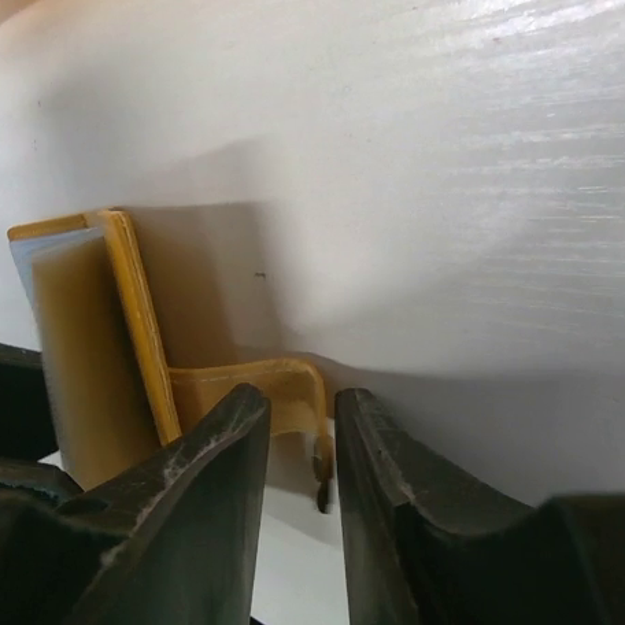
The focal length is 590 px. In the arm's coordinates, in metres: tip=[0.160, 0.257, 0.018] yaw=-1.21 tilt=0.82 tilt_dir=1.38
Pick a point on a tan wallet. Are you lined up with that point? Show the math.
Tan wallet: pixel (129, 400)
Spot straight below the gripper: (321, 387)
Error right in the picture ≈ -0.040 m
Error up in the picture ≈ -0.007 m
Picture right, in the arm's axes = (cos(yaw), sin(yaw)) = (cos(-1.21), sin(-1.21)) = (0.353, -0.936)
Picture up, in the arm's axes = (-sin(yaw), cos(yaw)) = (0.936, 0.353)
Move = error right × picture right + error up × picture up = -0.040 × (0.353, -0.936) + (-0.007) × (0.936, 0.353) = (-0.021, 0.035) m
New position = tip + move = (0.160, 0.257) + (-0.021, 0.035) = (0.139, 0.292) m
Distance to move = √((-0.021)² + 0.035²) = 0.041 m
Lined up (within 0.02 m)? 0.041 ≥ 0.02, so no
